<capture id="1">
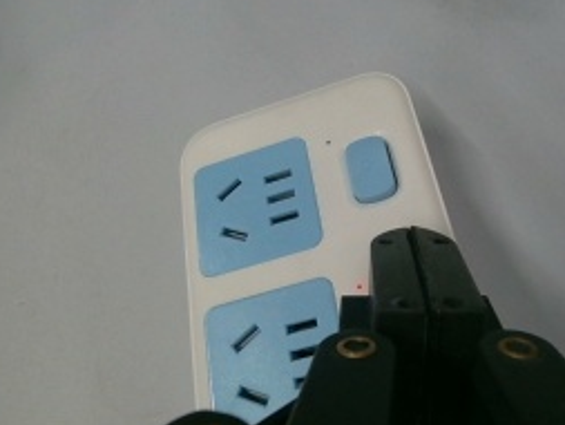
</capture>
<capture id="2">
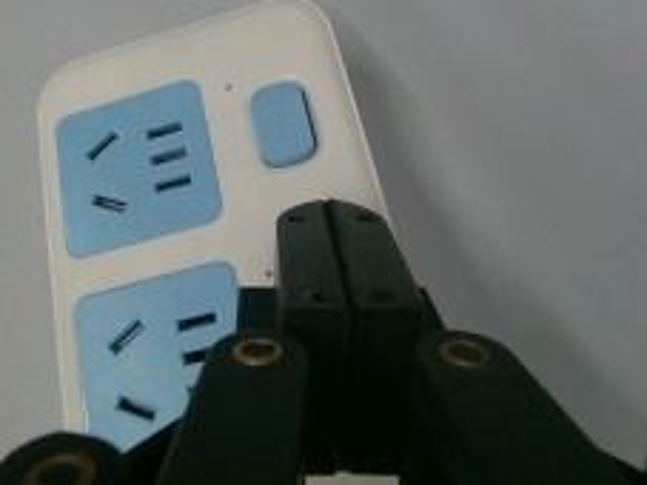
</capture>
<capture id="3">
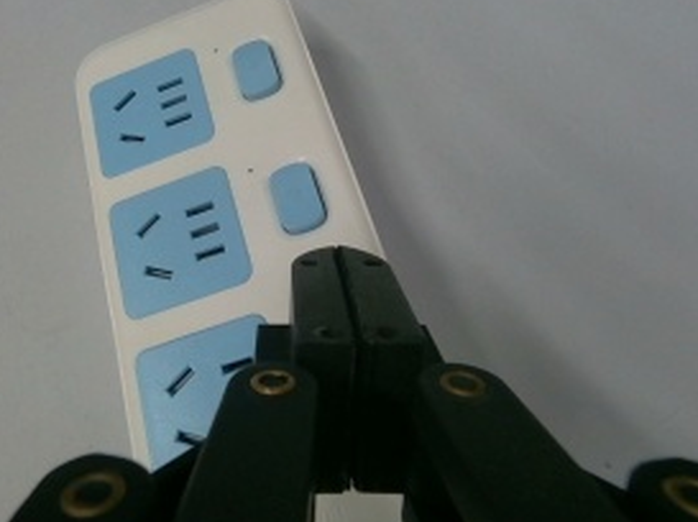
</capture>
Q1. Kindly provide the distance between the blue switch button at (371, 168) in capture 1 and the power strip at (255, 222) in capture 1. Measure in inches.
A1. 1.3

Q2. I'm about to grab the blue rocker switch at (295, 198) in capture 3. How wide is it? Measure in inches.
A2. 0.5

